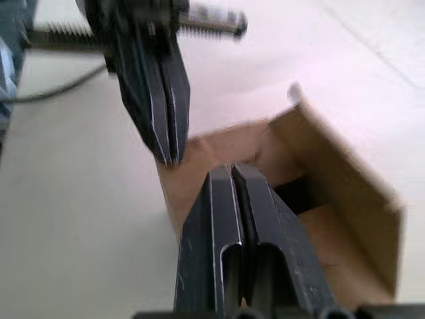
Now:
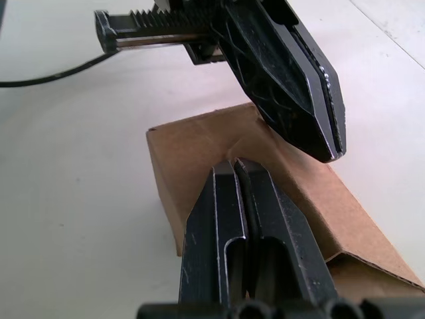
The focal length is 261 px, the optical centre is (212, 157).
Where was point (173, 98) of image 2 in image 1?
hidden
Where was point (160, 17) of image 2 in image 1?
moved
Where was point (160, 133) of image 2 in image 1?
hidden
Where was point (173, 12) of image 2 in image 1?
moved
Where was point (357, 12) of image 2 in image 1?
[357, 34]
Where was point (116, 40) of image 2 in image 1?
moved
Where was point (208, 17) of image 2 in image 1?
moved
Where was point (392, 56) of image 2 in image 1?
[391, 76]
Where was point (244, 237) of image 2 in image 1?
on the gripper
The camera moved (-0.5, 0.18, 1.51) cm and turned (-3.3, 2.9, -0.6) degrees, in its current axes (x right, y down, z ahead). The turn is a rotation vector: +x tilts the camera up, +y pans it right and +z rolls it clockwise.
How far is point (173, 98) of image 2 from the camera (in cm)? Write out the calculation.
Same point in image 1: hidden, so can't triangulate
Estimated depth ≈ 21.3 cm
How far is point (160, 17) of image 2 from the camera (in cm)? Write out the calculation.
Same point in image 1: it moved, so can't triangulate
Estimated depth ≈ 10.7 cm
